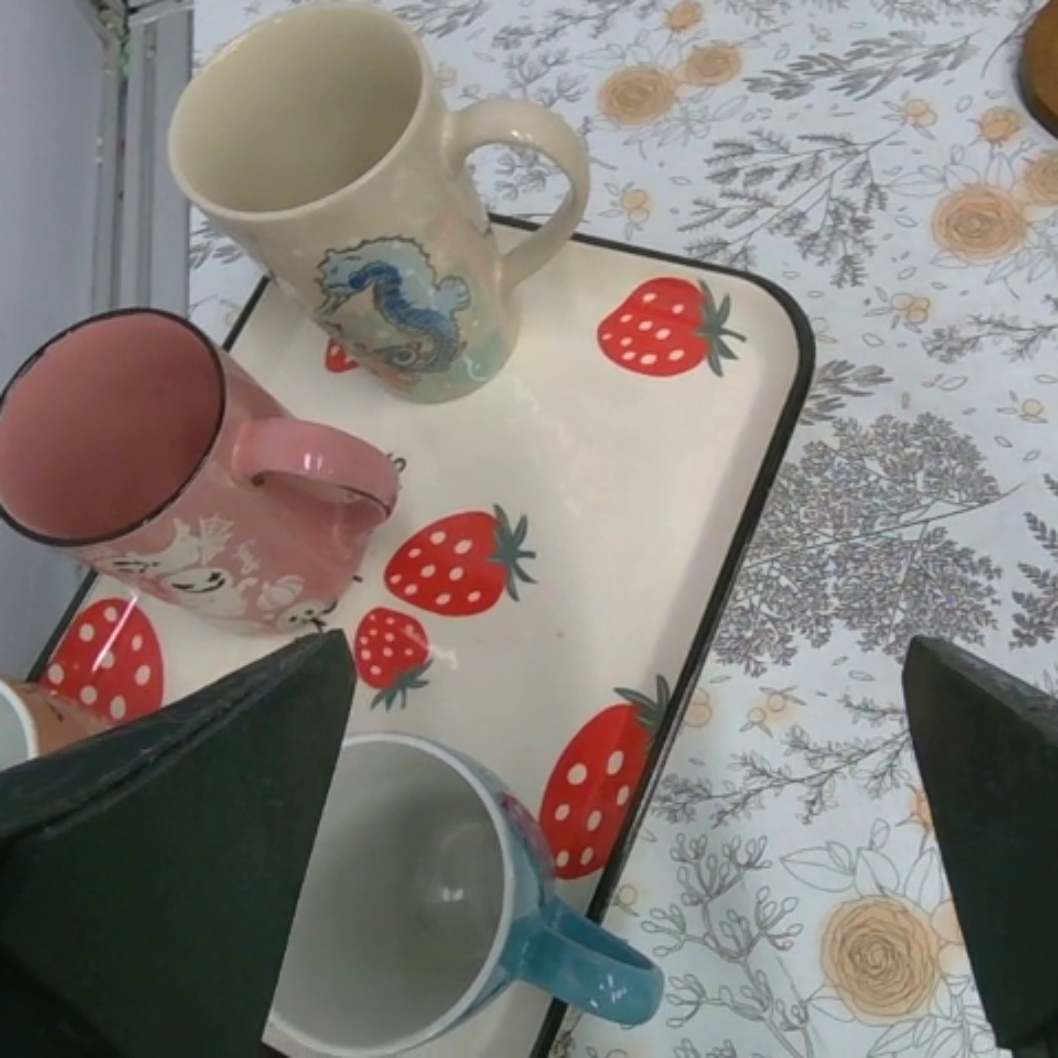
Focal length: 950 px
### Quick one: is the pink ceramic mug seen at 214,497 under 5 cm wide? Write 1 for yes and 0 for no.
0

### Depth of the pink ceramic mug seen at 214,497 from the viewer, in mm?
301 mm

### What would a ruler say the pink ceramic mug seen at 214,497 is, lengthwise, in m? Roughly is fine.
0.14 m

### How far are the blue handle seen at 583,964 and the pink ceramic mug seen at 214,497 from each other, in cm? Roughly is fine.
18 cm

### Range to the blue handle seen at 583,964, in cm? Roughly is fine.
25 cm

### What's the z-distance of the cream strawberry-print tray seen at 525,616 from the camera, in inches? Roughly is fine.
15 in

